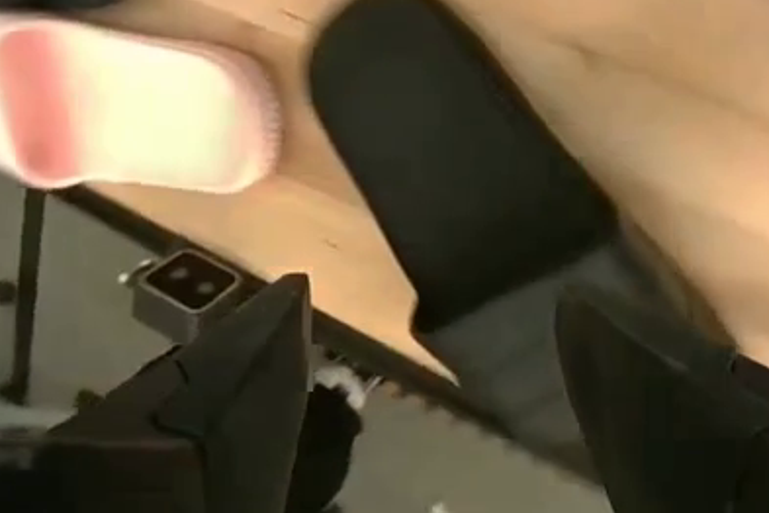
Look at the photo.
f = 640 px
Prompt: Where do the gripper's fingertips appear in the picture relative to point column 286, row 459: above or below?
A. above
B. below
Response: A

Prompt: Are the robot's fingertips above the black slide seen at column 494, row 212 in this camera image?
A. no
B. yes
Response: A

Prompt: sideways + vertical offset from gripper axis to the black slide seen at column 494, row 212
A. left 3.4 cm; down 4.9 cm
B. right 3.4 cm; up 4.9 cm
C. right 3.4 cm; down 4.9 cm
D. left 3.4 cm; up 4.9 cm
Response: C

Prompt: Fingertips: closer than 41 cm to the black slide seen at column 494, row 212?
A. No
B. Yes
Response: B

